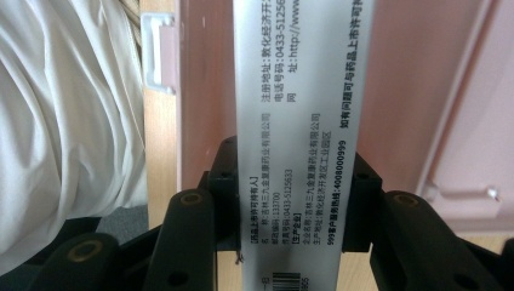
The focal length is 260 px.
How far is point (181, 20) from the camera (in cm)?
13.9
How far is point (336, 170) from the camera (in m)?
0.07
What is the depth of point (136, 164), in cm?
33.6
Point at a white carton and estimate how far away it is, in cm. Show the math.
Location: (297, 121)
Edges: (238, 145), (355, 145)
Size in pixels = 355 - 238 = 117 px
Actual size ~ 3.0 cm
Depth = focal length * actual size / size in pixels = 260 * 3.0 / 117 = 6.7 cm
